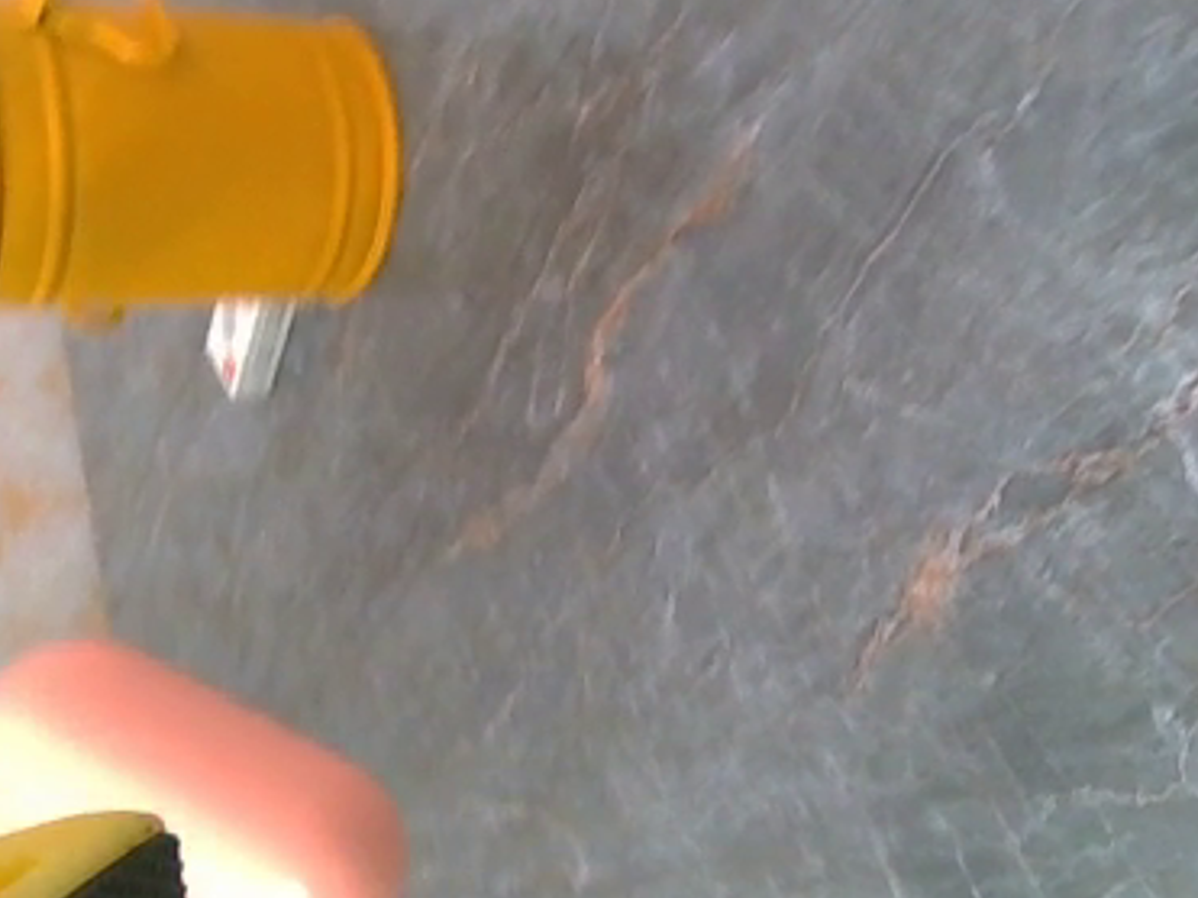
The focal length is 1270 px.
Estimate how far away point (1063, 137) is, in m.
0.220
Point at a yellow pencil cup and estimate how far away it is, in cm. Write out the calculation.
Pixel: (182, 156)
Edge pixels: (181, 10), (184, 301)
Size in pixels = sqrt((184 - 181)^2 + (301 - 10)^2) = 291 px
Physical size: about 8.3 cm
Distance = focal length * physical size / size in pixels = 1270 * 8.3 / 291 = 36.2 cm
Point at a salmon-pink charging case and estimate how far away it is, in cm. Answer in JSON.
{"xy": [88, 728], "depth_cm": 15.9}
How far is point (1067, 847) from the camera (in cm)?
23.2
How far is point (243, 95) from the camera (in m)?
0.359
